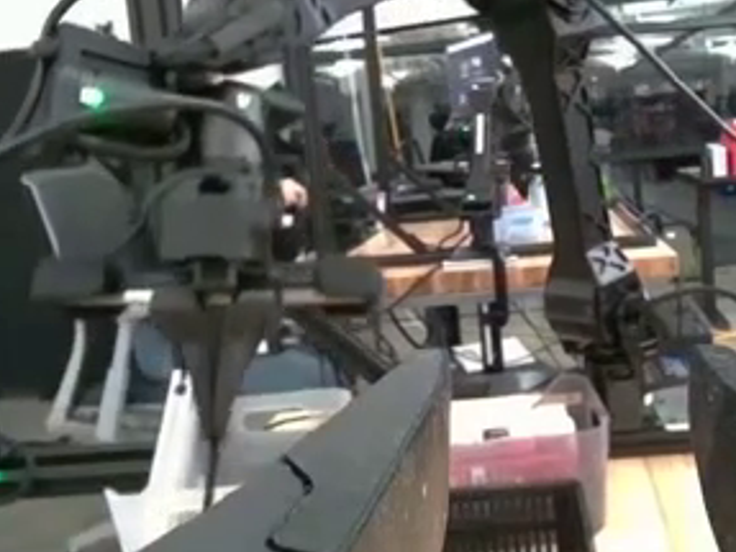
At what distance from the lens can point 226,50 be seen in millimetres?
491

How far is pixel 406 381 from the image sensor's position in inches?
3.75

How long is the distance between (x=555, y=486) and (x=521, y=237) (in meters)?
1.296

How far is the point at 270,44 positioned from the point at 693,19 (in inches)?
171.52

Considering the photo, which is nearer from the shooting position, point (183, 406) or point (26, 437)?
point (183, 406)

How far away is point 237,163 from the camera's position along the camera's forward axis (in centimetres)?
49.6

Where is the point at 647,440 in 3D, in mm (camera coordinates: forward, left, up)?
(689, -239, -141)

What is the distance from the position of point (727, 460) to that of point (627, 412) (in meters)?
0.643

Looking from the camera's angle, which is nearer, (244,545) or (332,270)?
(244,545)

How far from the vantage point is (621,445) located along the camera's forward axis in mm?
694

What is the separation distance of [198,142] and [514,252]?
130.1 cm

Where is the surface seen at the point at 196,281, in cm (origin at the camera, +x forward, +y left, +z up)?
(48.3, 9.2, -0.2)

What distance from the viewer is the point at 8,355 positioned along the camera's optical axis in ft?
12.577

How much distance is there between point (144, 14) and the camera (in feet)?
2.370

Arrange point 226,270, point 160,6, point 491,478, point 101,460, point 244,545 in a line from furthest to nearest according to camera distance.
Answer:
point 101,460 → point 160,6 → point 491,478 → point 226,270 → point 244,545

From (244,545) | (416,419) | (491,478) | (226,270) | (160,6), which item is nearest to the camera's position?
(244,545)

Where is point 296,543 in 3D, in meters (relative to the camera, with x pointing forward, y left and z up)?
(0.062, 0.005, -0.019)

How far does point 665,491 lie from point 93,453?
539mm

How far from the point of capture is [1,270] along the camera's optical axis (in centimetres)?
380.9

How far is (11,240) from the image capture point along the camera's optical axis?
3782 mm

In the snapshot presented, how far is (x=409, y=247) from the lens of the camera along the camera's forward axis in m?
2.010

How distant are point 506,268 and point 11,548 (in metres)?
1.109

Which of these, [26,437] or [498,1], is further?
[26,437]
